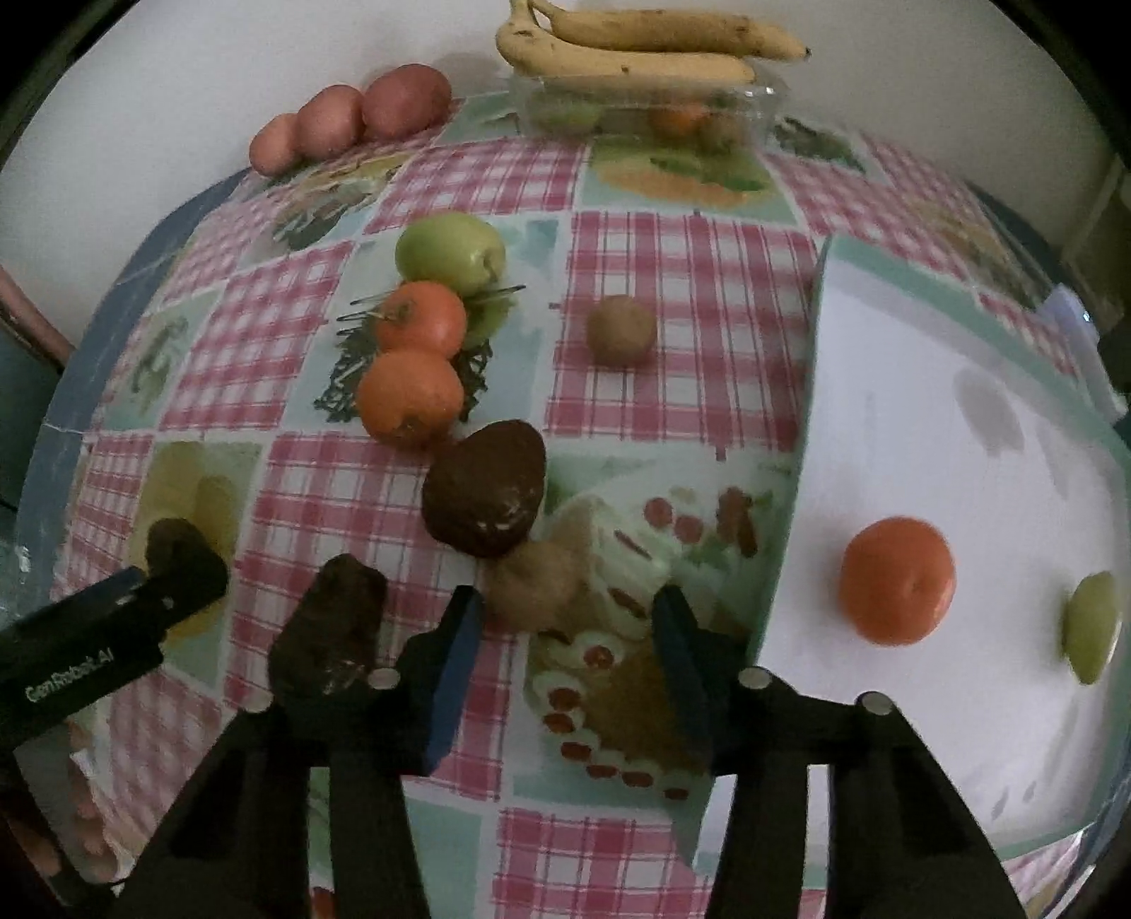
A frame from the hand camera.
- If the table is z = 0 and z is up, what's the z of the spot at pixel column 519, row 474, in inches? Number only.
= 0.9
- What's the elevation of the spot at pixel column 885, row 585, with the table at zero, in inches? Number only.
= 1.2
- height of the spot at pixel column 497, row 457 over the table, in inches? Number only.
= 0.9
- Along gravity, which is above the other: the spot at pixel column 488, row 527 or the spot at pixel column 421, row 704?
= spot at pixel column 421, row 704
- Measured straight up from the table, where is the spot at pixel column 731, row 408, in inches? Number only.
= 0.0
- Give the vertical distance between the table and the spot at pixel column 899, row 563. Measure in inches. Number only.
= 1.3
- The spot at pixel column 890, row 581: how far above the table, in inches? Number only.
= 1.2
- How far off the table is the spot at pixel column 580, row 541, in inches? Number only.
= 0.0
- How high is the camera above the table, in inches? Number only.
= 5.3
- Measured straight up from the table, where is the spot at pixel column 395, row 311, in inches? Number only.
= 1.2
